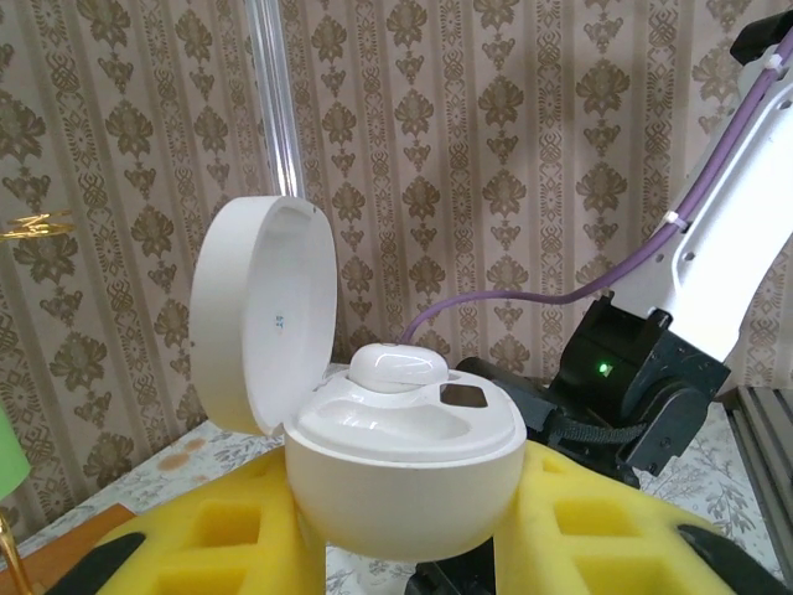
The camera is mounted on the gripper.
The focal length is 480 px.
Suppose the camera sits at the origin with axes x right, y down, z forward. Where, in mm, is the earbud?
-4, 14, 93

